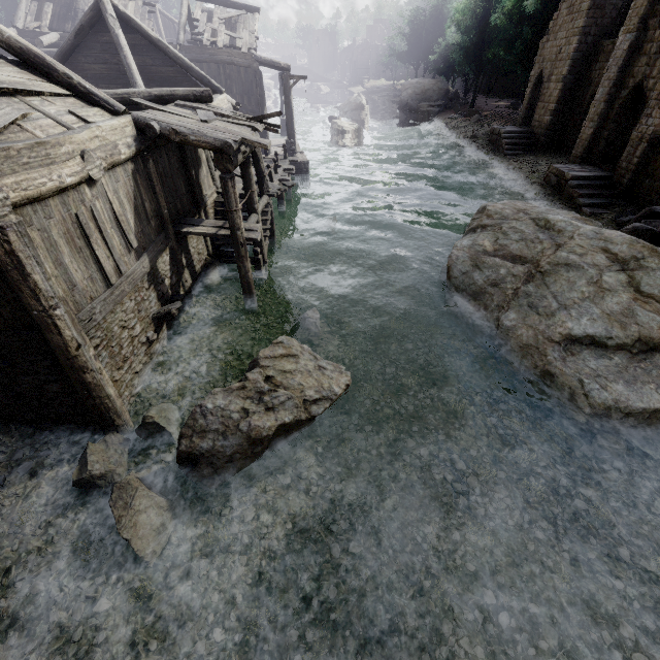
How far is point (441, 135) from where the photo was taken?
3506 cm

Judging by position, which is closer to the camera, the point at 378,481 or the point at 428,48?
the point at 378,481

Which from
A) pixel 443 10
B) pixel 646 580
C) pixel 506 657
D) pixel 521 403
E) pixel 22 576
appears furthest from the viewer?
pixel 443 10

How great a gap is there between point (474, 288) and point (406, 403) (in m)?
4.98

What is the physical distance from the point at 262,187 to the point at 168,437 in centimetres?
1034

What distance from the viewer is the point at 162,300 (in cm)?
962

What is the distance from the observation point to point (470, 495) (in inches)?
273

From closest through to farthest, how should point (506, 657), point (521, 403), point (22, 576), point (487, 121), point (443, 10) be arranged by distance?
point (506, 657) < point (22, 576) < point (521, 403) < point (487, 121) < point (443, 10)

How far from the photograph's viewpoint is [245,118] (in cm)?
1141

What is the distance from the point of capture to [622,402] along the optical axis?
7.46 m

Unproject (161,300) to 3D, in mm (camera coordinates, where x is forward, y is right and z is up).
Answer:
(9562, -4886, 852)

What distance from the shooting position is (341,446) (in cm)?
779

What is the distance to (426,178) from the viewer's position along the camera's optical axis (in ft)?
81.9

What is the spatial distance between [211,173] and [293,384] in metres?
10.6

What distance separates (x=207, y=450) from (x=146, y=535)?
66.2 inches

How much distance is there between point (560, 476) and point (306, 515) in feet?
18.3

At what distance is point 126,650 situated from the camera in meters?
4.95

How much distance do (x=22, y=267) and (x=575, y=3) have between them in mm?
34624

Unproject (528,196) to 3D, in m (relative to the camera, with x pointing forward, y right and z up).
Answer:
(20.02, 12.04, 8.10)

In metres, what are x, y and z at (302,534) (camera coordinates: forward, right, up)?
(6.30, -0.52, -3.91)

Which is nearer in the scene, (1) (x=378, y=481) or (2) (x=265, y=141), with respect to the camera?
(1) (x=378, y=481)

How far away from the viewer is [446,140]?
33125mm

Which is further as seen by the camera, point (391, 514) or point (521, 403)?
point (521, 403)
